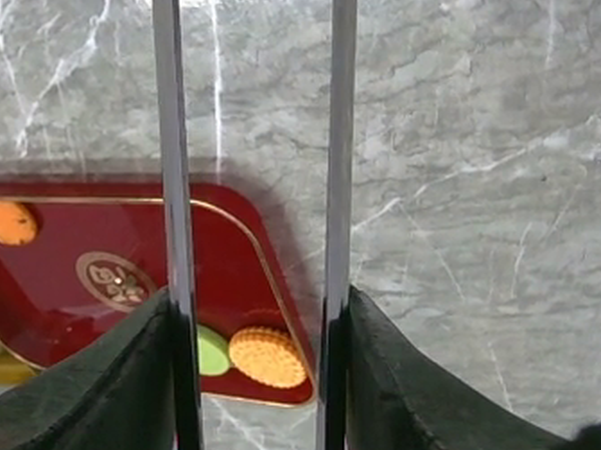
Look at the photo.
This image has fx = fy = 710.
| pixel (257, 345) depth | 15.8 in |
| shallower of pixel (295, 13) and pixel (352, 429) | Pixel (352, 429) |
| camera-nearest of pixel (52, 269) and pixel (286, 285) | Pixel (286, 285) |
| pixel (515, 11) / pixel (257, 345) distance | 9.3 in |
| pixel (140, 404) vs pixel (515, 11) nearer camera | Pixel (140, 404) |
